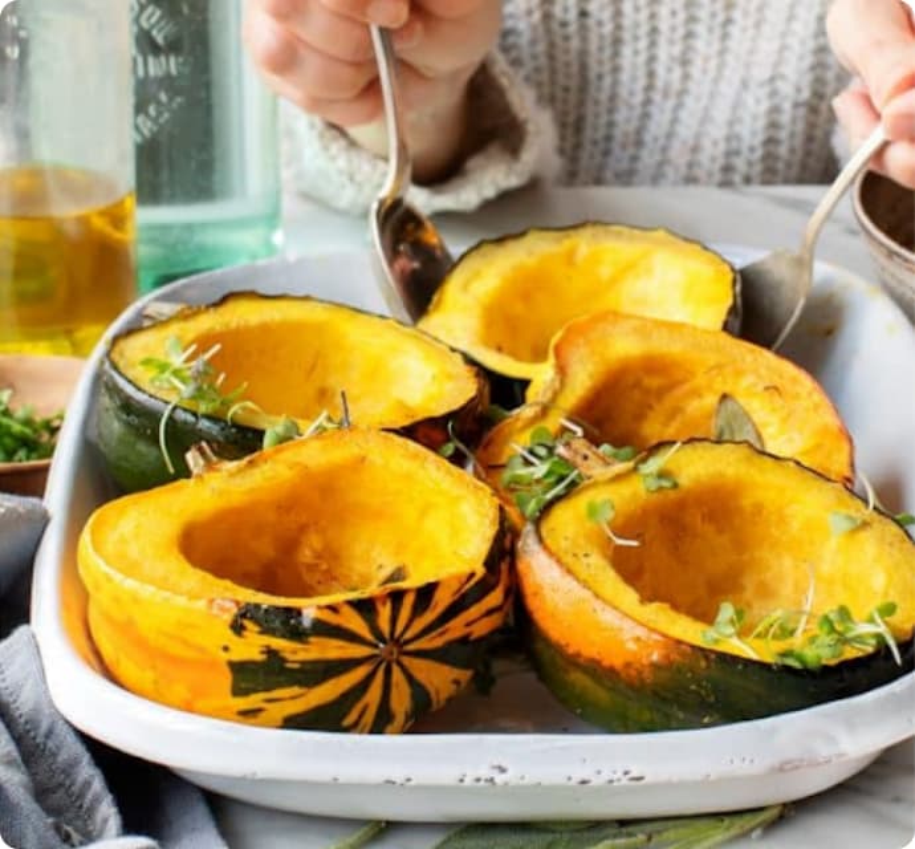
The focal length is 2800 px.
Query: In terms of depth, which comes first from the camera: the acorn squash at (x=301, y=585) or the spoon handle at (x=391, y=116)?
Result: Of the acorn squash at (x=301, y=585) and the spoon handle at (x=391, y=116), nearest the camera position is the acorn squash.
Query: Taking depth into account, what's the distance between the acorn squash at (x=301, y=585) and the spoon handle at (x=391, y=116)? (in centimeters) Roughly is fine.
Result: The 3D distance between the acorn squash at (x=301, y=585) and the spoon handle at (x=391, y=116) comes to 29 cm.
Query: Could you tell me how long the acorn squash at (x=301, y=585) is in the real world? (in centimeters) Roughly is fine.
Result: The true length of the acorn squash at (x=301, y=585), not its pixel size, is 12 cm.
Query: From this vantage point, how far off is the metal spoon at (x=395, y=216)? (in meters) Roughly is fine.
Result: The metal spoon at (x=395, y=216) is at a depth of 1.04 m.
